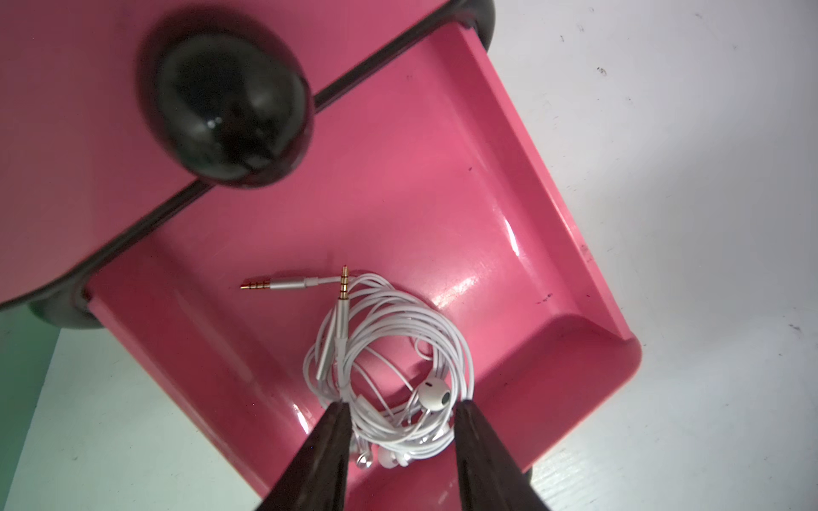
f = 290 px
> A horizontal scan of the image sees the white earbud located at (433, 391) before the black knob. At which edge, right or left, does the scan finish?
left
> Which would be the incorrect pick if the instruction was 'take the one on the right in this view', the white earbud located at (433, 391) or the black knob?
the black knob
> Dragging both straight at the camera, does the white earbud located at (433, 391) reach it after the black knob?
yes
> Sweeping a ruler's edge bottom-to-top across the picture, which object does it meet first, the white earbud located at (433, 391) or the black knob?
the white earbud
